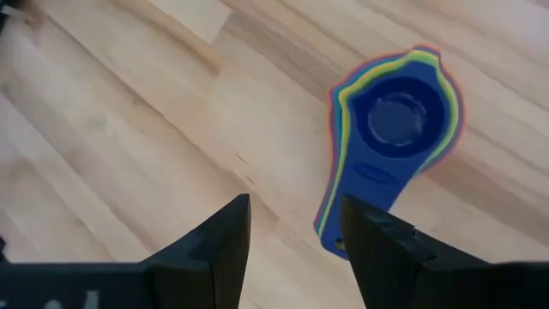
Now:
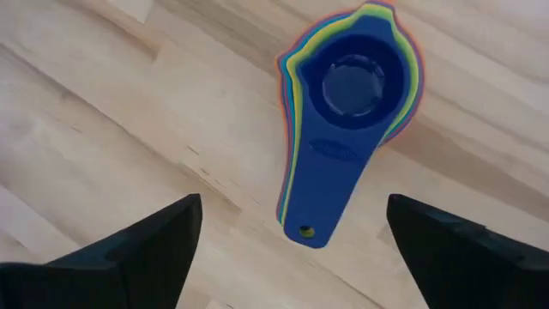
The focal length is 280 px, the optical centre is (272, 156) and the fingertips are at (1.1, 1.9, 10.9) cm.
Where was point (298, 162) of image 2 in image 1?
[341, 182]
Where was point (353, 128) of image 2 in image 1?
[393, 156]
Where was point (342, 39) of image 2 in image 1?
[391, 79]
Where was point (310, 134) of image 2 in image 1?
[353, 158]
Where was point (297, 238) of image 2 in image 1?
[332, 249]
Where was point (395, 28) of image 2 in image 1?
[440, 73]
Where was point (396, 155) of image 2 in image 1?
[431, 184]
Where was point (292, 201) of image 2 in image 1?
[330, 215]
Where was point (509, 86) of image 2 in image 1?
out of view
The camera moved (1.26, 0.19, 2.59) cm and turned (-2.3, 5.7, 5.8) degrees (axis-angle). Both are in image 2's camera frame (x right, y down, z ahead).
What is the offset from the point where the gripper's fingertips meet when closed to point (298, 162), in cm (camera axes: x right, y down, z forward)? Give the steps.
Match in image 1: (341, 182)
Lens distortion: small
Without the rotation = (341, 182) rotated by (2.3, -5.7, -5.8) degrees = (314, 165)
Shift in x = 314 − 298 = 16 px
Pixels from centre = 314 − 272 = 42 px
Depth = (focal length × move right − pixels from centre × move ahead) ÷ shift = (280 × 1.26 − 42 × 2.59) ÷ 16 = (352.8 − 108.78) ÷ 16 = 244.02 ÷ 16 = 15.3 cm
Right of the camera = (x − centre x) × depth ÷ focal length = (298 − 272) × 15.3 ÷ 280 = 1.4 cm
Down from the camera = (y − centre y) × depth ÷ focal length = (162 − 156) × 15.3 ÷ 280 = 0.3 cm
Offset = (right, down, depth) − fingertips = (1.4, 0.3, 15.3) − (1.1, 1.9, 10.9) = (0.3, -1.6, 4.4) cm
Would closing now pinch that exact spot? no
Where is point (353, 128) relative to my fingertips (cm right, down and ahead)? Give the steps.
Match in image 1: (393, 156)
Lens distortion: small
Without the rotation = (393, 156) rotated by (2.3, -5.7, -5.8) degrees = (360, 135)
Shift in x = 360 − 353 = 7 px, too small to triangulate
Depth by eye ≈ 15.0 cm
Right of the camera = (x − centre x) × depth ÷ focal length = (353 − 272) × 15.0 ÷ 280 = 4.3 cm
Down from the camera = (y − centre y) × depth ÷ focal length = (128 − 156) × 15.0 ÷ 280 = -1.5 cm
Offset = (right, down, depth) − fingertips = (4.3, -1.5, 15.0) − (1.1, 1.9, 10.9) = (3.2, -3.4, 4.1) cm
Would closing now pinch that exact spot? no
